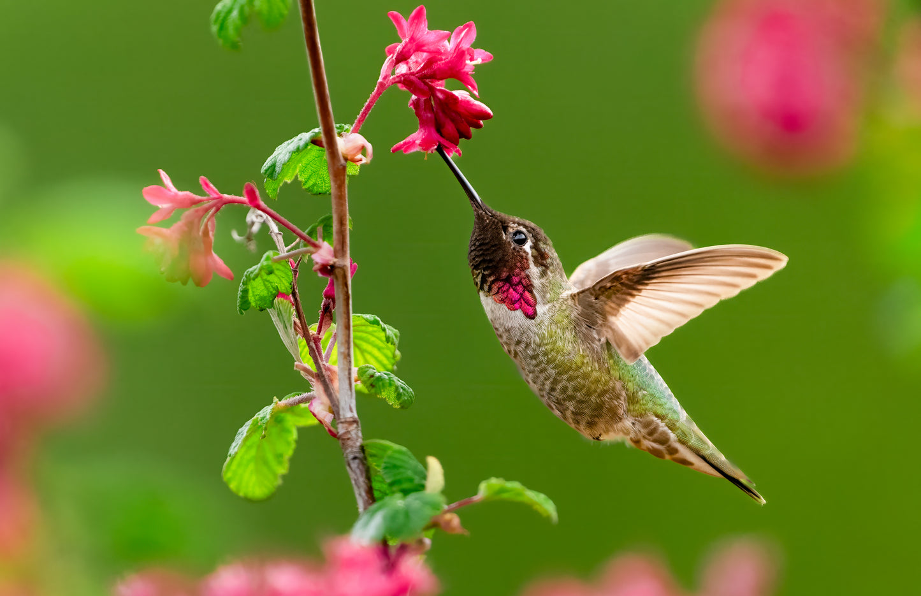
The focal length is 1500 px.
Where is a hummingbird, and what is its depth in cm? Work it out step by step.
Position in the image: (606, 325)
Opposite edges: (438, 148), (763, 499)
Apparent span = √((763 − 438)² + (499 − 148)²) = 478 px
Real span ≈ 11.0 cm
Depth = focal length × real span ÷ apparent span = 1500 × 11.0 ÷ 478 = 34.5 cm
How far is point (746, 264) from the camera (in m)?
0.305
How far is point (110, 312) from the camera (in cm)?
21.7
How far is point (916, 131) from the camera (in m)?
0.267
